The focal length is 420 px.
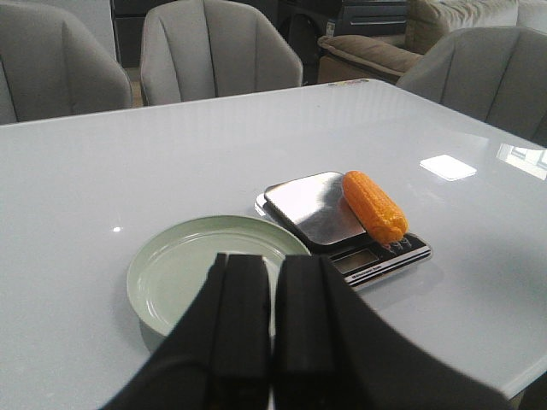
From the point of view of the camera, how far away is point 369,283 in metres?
0.46

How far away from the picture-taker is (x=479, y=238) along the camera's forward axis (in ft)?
1.89

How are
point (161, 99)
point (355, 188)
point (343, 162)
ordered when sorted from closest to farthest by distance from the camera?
point (355, 188) → point (343, 162) → point (161, 99)

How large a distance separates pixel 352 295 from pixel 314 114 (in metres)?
0.88

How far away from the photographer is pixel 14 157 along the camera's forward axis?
27.20 inches

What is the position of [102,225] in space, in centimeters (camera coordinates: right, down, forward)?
(-22.4, 5.2, 54.7)

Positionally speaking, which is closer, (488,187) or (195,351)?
(195,351)

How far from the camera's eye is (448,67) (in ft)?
3.83

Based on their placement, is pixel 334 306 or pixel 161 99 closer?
pixel 334 306

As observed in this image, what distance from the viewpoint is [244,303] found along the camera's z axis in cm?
8.9

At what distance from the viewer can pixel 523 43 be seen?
3.640ft

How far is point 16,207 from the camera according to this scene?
571 mm

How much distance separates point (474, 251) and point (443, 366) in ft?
1.76

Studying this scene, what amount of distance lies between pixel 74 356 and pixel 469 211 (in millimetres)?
548

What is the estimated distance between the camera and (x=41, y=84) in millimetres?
1033

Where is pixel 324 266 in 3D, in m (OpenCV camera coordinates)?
(0.012, 0.020, 0.103)

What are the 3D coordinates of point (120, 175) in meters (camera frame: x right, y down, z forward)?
(-0.240, -0.016, 0.659)

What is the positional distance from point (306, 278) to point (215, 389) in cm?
3.6

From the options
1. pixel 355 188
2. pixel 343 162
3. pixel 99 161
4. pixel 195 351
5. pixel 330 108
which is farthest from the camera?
pixel 330 108

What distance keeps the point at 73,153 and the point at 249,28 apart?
74.0 centimetres

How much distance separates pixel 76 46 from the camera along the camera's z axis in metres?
1.03

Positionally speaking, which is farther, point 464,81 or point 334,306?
point 464,81

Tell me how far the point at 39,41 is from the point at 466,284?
3.439ft
